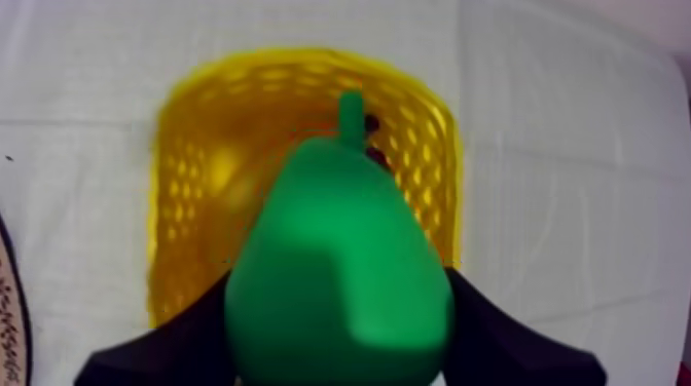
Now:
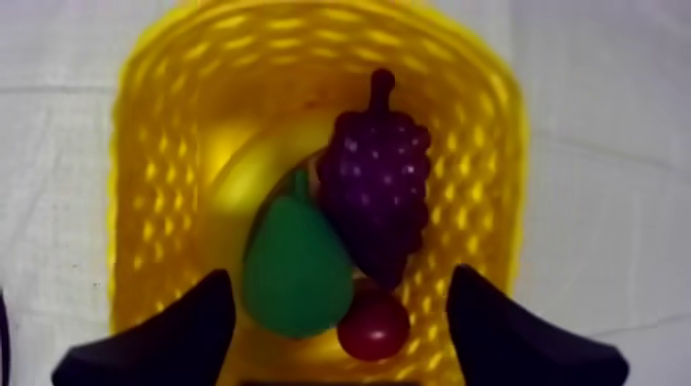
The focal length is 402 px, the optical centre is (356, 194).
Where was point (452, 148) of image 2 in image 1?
[407, 163]
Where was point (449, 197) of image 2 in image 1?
[407, 201]
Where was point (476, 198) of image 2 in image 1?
[427, 201]
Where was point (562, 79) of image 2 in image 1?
[505, 102]
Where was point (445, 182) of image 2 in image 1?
[403, 189]
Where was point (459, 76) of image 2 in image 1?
[408, 108]
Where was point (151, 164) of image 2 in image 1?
[174, 184]
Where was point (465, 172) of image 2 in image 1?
[417, 182]
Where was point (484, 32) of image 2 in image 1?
[435, 66]
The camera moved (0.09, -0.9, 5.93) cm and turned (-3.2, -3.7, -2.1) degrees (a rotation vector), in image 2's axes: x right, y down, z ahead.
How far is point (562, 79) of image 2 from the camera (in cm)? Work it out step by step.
Match in image 1: (505, 102)
Lens distortion: too large to triangulate
Depth: about 29.2 cm
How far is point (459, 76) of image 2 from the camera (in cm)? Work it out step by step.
Match in image 1: (408, 108)
Lens distortion: too large to triangulate
Depth: about 19.3 cm
